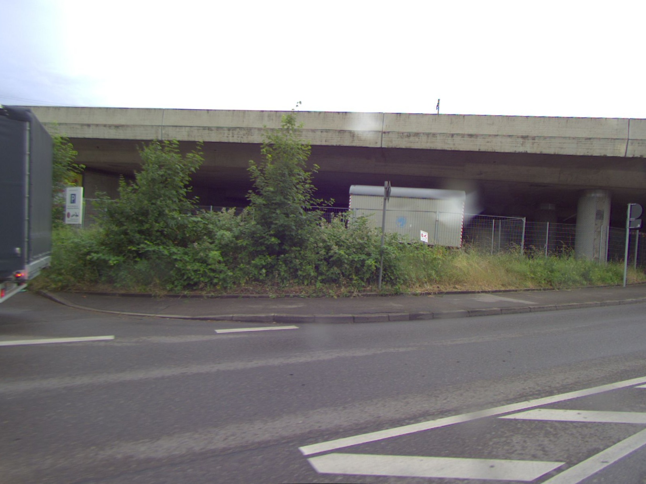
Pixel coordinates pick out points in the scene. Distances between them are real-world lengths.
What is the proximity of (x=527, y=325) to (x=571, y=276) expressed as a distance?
28.4 feet

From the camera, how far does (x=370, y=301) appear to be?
9029 millimetres

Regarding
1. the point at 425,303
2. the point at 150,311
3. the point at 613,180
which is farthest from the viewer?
the point at 613,180

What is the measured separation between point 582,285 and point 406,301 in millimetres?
8312

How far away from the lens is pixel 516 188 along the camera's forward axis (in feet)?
84.2

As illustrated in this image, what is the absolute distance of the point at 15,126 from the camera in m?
5.96

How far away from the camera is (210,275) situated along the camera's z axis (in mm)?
9633

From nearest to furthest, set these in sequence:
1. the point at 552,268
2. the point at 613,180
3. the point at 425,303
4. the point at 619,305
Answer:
the point at 425,303
the point at 619,305
the point at 552,268
the point at 613,180

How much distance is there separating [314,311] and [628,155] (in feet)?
65.3

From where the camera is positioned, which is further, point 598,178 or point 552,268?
point 598,178

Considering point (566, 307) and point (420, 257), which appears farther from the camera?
point (420, 257)

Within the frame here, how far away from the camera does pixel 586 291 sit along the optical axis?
12.3 m

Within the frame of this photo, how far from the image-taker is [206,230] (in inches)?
432

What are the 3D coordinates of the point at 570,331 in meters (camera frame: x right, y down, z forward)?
(4.48, 1.57, 7.13)

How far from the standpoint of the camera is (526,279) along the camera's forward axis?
13.2 metres

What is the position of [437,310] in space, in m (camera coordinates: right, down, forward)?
(2.50, 1.44, 8.59)

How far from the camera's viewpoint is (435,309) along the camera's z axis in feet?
28.2

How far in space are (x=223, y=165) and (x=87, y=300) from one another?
59.8 feet

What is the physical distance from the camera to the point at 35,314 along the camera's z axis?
277 inches

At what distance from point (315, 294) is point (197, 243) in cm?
324

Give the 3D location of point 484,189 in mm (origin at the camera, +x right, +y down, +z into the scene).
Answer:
(11061, -3461, 27187)

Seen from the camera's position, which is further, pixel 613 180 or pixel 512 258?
pixel 613 180

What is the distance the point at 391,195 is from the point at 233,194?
27.1 metres
